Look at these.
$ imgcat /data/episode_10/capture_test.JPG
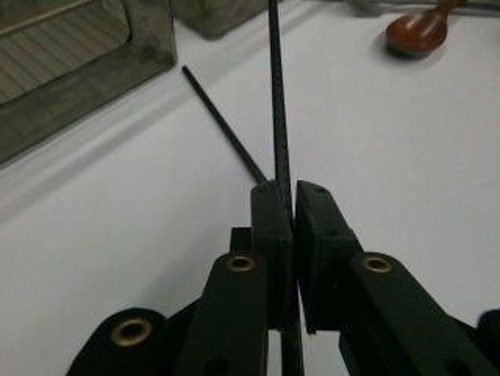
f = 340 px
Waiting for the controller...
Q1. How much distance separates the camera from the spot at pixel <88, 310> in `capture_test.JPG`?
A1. 15.0 centimeters.

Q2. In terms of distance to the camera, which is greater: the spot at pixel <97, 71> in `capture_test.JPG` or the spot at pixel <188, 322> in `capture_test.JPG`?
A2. The spot at pixel <97, 71> in `capture_test.JPG`.

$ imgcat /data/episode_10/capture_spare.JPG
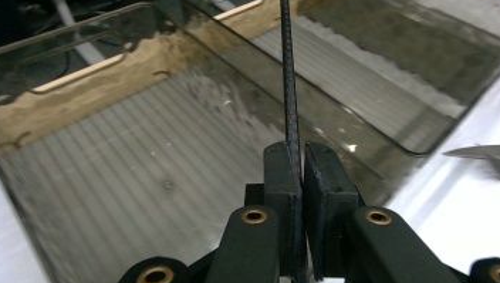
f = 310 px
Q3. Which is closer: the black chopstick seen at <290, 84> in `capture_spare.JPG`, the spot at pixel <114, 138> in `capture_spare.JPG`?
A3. The black chopstick seen at <290, 84> in `capture_spare.JPG`.

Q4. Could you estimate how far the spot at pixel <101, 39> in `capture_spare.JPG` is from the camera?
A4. 27.6 centimeters.

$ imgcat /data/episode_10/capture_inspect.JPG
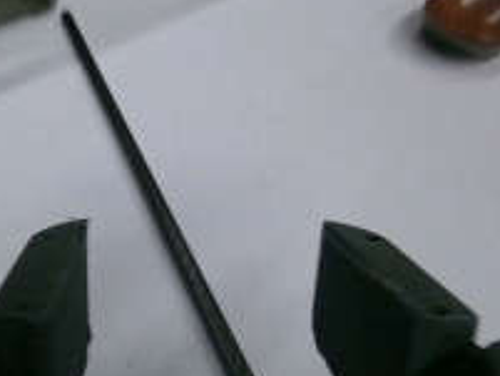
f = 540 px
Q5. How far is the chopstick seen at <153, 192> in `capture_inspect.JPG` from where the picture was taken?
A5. 16.8 centimeters.

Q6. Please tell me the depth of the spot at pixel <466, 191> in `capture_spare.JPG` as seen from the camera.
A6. 25.1 centimeters.

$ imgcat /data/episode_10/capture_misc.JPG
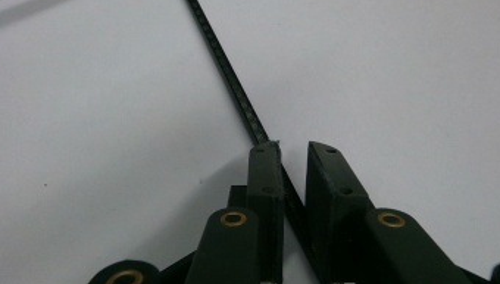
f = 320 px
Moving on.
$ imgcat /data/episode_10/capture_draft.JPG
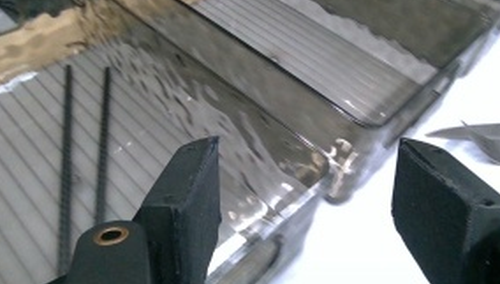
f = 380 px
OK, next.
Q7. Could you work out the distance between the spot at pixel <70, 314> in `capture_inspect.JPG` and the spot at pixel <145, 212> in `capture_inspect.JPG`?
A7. 8.6 centimeters.

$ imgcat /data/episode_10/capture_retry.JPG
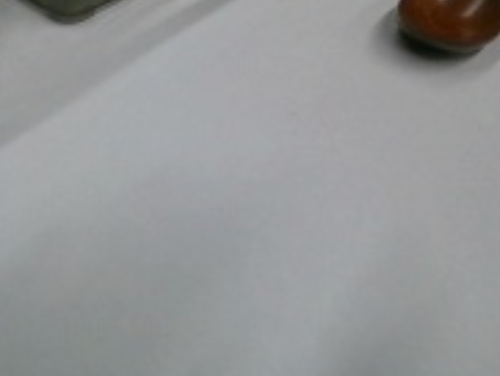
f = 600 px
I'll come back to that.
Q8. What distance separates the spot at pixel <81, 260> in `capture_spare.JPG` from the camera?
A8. 21.3 centimeters.

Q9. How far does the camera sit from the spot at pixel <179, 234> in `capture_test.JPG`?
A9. 17.2 centimeters.

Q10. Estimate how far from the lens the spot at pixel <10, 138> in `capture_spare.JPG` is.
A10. 26.9 centimeters.

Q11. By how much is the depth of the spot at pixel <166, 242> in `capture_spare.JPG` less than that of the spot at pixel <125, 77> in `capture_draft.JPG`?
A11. 7.8 centimeters.

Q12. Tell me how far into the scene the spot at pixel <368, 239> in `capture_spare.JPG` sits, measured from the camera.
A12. 6.3 centimeters.

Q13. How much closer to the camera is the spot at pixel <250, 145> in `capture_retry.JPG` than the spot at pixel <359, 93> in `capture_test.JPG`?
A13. 3.6 centimeters.

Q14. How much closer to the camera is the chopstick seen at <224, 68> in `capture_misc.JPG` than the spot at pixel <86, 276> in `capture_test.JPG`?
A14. 2.3 centimeters.

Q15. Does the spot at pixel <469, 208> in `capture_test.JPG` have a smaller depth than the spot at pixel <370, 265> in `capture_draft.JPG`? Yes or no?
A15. Yes.

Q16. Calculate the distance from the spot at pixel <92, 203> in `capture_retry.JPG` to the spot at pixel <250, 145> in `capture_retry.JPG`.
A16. 5.6 centimeters.

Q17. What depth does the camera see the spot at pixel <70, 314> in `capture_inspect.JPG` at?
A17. 7.9 centimeters.

